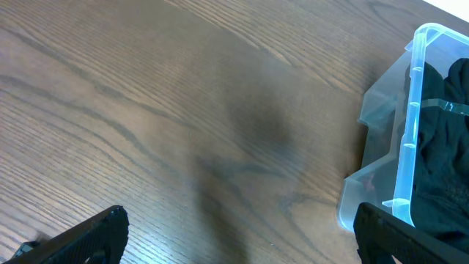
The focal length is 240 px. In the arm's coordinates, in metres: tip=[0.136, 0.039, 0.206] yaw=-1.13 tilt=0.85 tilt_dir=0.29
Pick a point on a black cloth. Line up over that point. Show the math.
Black cloth: pixel (440, 194)
Where the gripper would land: (205, 224)
Offset right in the picture ~ 0.217 m
Offset up in the picture ~ 0.026 m
Picture right, in the arm's axes = (cos(yaw), sin(yaw)) = (cos(-1.13), sin(-1.13)) = (0.427, -0.904)
Picture up, in the arm's axes = (-sin(yaw), cos(yaw)) = (0.904, 0.427)
Move = offset right * picture right + offset up * picture up = 0.217 * (0.427, -0.904) + 0.026 * (0.904, 0.427) = (0.116, -0.185) m
Target = tip + move = (0.136, 0.039) + (0.116, -0.185) = (0.252, -0.146) m
Length of the move = sqrt(0.116**2 + (-0.185)**2) = 0.218 m
Lined up before the move (within 0.02 m)? 0.218 >= 0.02, so no
